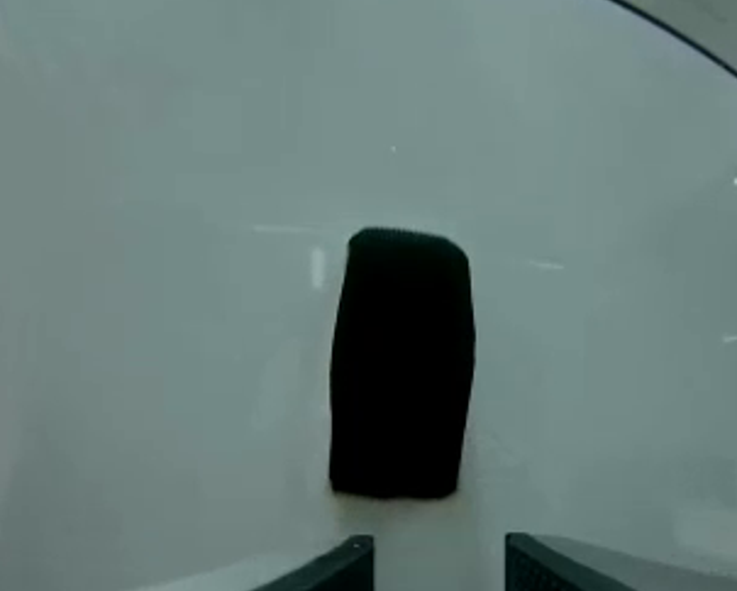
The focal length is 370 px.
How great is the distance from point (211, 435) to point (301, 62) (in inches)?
8.74

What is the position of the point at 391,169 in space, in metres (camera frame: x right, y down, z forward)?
(0.011, -0.069, 0.202)

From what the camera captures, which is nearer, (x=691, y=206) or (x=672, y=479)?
(x=672, y=479)

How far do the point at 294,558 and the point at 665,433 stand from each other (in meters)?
0.214

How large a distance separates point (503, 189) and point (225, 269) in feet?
0.513

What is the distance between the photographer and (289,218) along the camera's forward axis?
184 mm

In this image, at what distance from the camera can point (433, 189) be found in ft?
0.656

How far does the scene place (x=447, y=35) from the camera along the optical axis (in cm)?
25.6

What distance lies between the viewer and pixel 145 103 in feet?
0.669

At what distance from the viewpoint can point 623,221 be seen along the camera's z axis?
21.3 centimetres

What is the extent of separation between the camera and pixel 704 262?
0.214 m

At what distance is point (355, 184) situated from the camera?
0.196 metres

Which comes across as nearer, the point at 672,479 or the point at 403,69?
the point at 672,479

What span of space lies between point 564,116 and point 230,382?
0.278 meters

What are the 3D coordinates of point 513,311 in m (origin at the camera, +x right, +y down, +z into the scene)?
(0.074, 0.007, 0.179)

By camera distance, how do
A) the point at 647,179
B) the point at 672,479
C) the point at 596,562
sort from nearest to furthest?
1. the point at 596,562
2. the point at 672,479
3. the point at 647,179

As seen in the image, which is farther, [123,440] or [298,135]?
[298,135]

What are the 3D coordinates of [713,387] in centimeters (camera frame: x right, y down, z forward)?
(23.3, 5.4, 17.8)

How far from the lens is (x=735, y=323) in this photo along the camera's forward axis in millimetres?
199

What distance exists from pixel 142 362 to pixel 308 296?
0.080 meters

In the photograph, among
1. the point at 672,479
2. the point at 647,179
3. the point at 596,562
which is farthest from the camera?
the point at 647,179

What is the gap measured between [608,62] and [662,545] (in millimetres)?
408

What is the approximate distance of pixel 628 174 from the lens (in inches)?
9.08
